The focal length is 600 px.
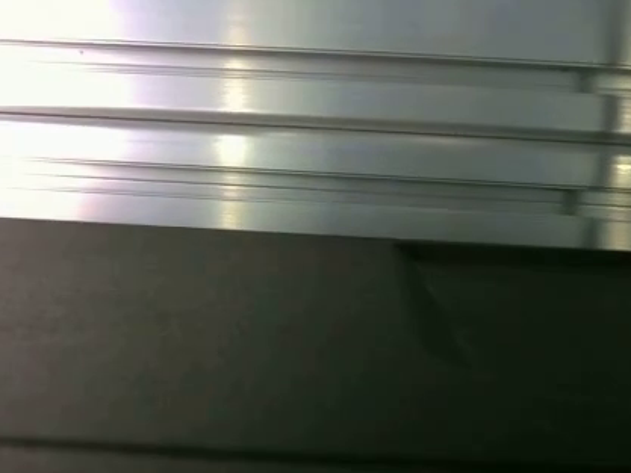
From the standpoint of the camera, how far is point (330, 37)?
19.9 centimetres

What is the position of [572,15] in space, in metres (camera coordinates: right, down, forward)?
(0.083, -0.071, 0.183)

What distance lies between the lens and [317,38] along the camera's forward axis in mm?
200

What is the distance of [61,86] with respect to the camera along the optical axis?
22.2 cm

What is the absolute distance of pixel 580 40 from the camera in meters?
0.186

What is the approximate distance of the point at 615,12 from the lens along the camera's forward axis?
18.2cm

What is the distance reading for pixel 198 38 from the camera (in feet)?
0.678

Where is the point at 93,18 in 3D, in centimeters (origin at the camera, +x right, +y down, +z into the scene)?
(-7.6, -7.5, 21.1)

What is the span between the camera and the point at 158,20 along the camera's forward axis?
20.7 cm

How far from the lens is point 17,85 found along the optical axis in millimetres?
224

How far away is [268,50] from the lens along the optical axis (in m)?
0.207

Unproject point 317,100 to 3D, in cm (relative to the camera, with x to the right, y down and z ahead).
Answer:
(0.1, -4.8, 21.1)

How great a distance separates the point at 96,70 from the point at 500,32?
142 mm
